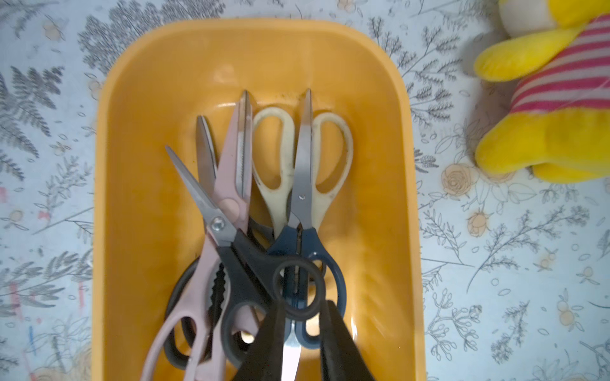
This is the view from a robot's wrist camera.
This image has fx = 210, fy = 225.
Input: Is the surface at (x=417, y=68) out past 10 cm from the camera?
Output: yes
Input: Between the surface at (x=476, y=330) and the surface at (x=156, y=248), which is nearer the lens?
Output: the surface at (x=156, y=248)
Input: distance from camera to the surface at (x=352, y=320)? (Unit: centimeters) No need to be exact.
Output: 17 cm
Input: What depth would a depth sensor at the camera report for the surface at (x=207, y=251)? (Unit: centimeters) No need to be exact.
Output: 14 cm
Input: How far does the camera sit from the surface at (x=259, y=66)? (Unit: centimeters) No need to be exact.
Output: 14 cm
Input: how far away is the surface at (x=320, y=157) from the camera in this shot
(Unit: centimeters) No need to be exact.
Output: 17 cm
